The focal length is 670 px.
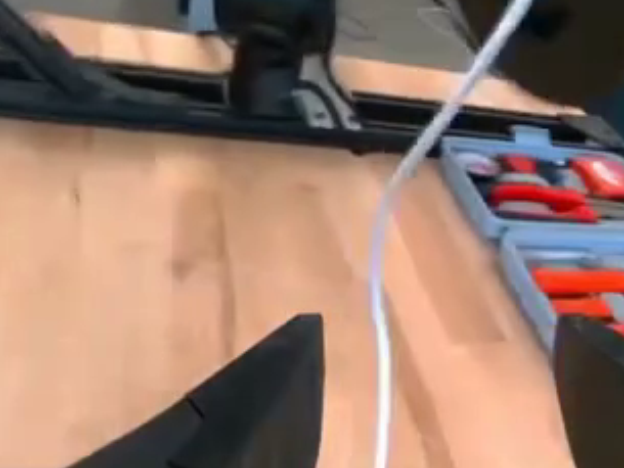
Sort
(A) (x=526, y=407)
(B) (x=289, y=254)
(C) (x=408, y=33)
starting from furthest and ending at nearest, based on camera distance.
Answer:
(C) (x=408, y=33), (B) (x=289, y=254), (A) (x=526, y=407)

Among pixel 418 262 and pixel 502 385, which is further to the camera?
pixel 418 262

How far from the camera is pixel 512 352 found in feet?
1.382

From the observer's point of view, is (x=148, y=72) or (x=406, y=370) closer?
(x=406, y=370)

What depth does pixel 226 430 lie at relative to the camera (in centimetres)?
6.6

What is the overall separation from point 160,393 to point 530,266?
0.273m

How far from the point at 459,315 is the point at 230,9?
278mm

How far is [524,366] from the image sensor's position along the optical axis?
0.413 metres

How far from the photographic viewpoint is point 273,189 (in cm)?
50.4

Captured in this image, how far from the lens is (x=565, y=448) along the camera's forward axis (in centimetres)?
37.0

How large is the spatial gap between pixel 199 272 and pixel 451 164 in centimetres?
25.0

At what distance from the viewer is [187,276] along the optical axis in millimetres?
417

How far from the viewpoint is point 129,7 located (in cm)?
249.1

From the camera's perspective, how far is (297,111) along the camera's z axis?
554 millimetres

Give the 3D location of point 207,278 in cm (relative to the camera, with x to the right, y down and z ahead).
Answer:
(-6.3, 2.8, 41.9)

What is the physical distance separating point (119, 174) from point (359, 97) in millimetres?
242

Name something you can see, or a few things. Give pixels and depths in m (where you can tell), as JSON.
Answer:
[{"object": "white cord", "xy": [379, 256]}, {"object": "grey tool tray", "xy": [590, 246], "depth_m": 0.501}]

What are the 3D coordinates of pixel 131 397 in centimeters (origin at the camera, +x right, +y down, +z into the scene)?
(-9.0, 8.3, 34.4)
